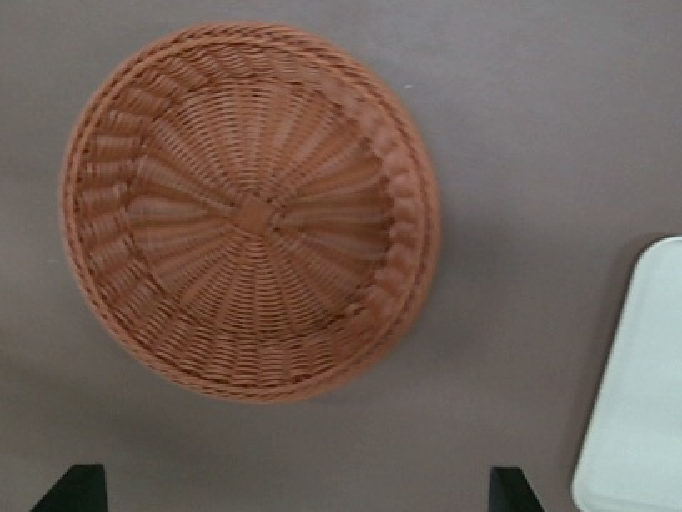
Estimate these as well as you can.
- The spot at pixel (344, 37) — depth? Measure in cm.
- Its depth is about 50.5 cm.
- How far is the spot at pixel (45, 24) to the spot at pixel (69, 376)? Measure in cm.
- That's roughly 30.7 cm.
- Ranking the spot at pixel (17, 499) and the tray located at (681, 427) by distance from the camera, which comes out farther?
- The spot at pixel (17, 499) is the more distant one.
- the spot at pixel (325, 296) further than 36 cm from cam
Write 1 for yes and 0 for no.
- 1
